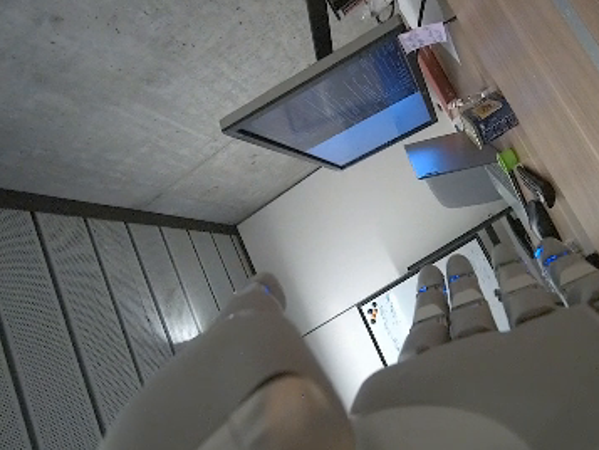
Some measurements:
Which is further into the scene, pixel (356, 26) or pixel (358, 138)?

pixel (356, 26)

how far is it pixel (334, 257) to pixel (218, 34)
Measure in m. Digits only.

1.47

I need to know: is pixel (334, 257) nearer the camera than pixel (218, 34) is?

No.

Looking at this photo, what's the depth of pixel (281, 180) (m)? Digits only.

2.65

